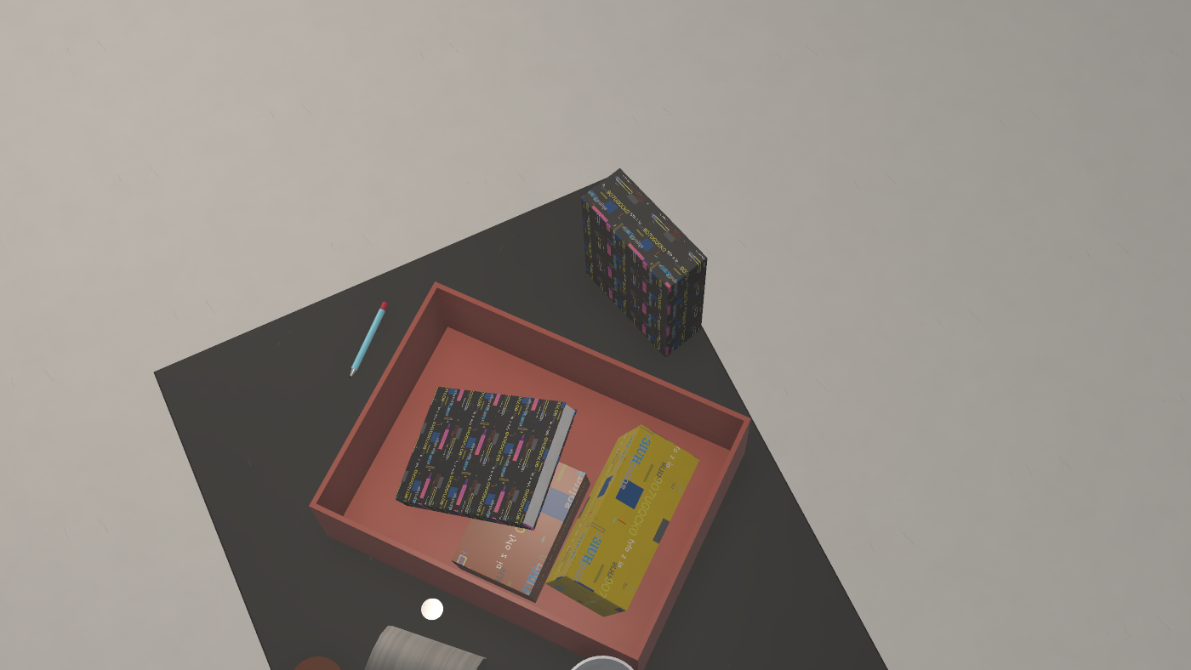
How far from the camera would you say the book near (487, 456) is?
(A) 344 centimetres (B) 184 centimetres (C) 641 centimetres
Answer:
B
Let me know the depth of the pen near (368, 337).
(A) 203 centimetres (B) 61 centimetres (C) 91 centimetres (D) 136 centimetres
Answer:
A
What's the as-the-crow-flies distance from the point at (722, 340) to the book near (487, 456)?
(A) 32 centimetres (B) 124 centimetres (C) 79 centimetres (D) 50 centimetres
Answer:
B
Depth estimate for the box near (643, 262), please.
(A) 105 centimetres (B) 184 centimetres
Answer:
B
